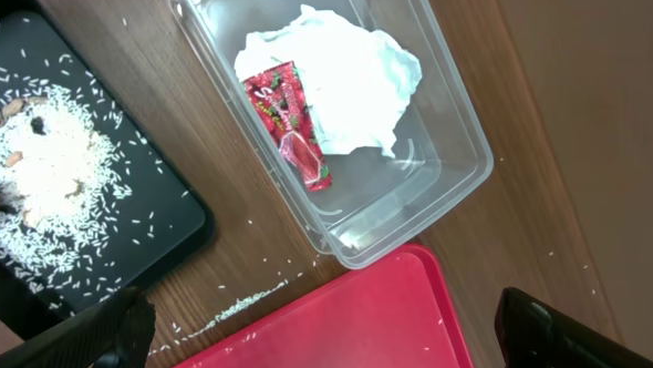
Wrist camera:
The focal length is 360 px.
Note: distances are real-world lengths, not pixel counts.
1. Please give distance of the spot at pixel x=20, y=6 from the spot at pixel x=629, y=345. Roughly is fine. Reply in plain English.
The actual distance between the spot at pixel x=20, y=6 and the spot at pixel x=629, y=345 is close to 0.93 m.
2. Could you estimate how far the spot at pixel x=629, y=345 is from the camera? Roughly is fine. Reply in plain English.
The range from the camera to the spot at pixel x=629, y=345 is 0.60 m.
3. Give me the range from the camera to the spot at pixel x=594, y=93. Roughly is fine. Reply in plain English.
Along the camera's viewing axis, the spot at pixel x=594, y=93 is 0.53 m out.
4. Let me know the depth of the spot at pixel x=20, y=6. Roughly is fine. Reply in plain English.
In camera coordinates, the spot at pixel x=20, y=6 has a depth of 0.31 m.
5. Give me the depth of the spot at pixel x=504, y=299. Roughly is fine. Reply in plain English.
Looking through the camera, the spot at pixel x=504, y=299 is about 0.09 m away.
